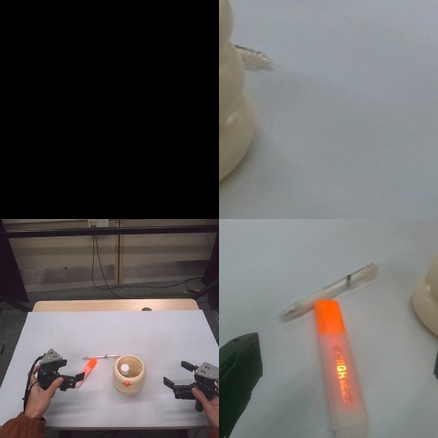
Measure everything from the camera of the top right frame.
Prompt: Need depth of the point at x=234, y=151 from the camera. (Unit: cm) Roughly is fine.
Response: Maybe 19 centimetres.

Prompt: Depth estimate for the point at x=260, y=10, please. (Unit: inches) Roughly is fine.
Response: Somewhere near 15 inches.

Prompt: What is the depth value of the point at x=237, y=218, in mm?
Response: I'd say 176 millimetres.

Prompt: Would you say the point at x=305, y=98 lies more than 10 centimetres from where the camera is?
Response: Yep.

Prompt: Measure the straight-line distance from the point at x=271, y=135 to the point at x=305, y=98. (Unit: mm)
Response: It comes to 43 millimetres.

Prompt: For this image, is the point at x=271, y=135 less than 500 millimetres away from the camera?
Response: Yep.

